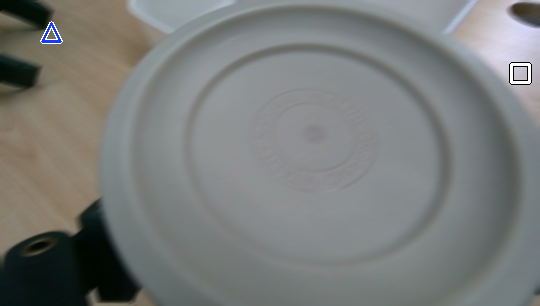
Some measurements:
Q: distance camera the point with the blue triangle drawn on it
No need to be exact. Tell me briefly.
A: Around 29 centimeters.
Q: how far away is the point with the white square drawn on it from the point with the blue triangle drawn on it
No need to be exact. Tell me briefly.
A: Somewhere around 46 centimeters.
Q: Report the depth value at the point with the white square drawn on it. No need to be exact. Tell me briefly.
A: Approximately 24 centimeters.
